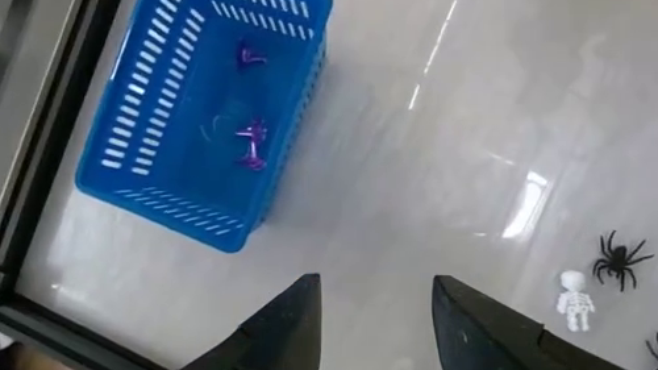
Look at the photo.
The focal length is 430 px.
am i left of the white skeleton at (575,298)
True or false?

True.

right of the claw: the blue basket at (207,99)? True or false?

False.

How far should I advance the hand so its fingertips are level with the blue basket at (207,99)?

Roughly 20.8 centimetres.

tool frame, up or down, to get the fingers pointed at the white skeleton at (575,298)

Down.

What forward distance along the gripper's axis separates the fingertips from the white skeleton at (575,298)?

Roughly 12.4 centimetres.

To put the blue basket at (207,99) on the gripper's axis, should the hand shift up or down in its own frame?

Up.

